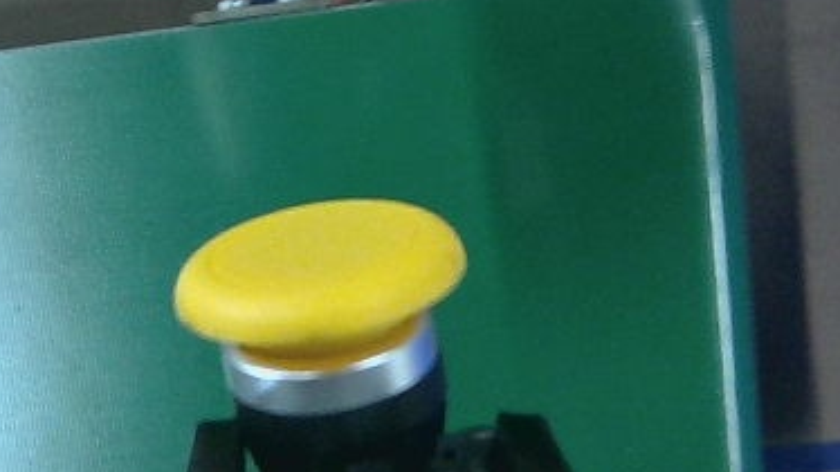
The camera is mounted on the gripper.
How wide do my fingers need to spread to hold the yellow button, in centimetres?
4.3 cm or so.
